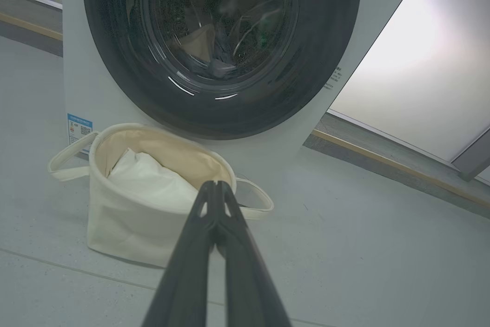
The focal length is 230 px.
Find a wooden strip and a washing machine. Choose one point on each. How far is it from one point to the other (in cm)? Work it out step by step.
Wooden strip: pixel (453, 189), depth ≈ 140.1 cm
Washing machine: pixel (225, 71), depth ≈ 58.4 cm
Gap across the image ≈ 154.8 cm
Depth gap = 140.1 - 58.4 = 81.7 cm
Total distance = √(gap across the image² + depth gap²) = √(154.8² + 81.7²) = 175.0 cm
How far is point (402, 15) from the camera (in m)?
1.173
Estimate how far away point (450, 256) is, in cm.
97.6
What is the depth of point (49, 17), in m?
1.124
